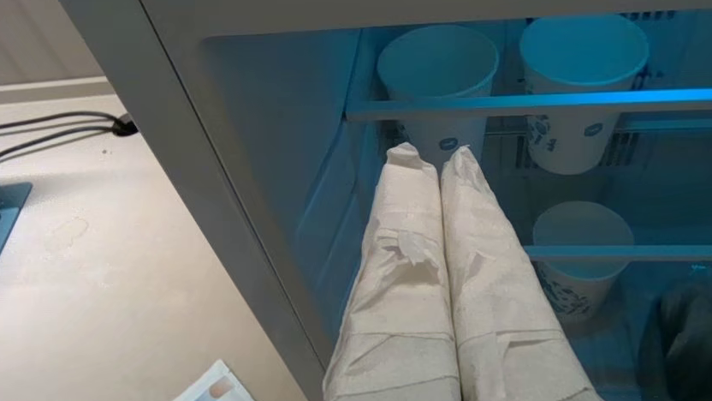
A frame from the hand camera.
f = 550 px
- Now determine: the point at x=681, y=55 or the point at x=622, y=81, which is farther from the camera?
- The point at x=681, y=55 is more distant.
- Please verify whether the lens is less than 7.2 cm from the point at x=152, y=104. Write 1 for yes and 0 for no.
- 0
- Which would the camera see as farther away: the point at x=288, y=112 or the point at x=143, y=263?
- The point at x=143, y=263 is the farther one.
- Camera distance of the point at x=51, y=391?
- The depth is 57.5 cm.
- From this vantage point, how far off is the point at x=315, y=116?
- 24.3 cm or so.
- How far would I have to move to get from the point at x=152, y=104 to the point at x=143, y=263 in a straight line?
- 54.9 cm or so.
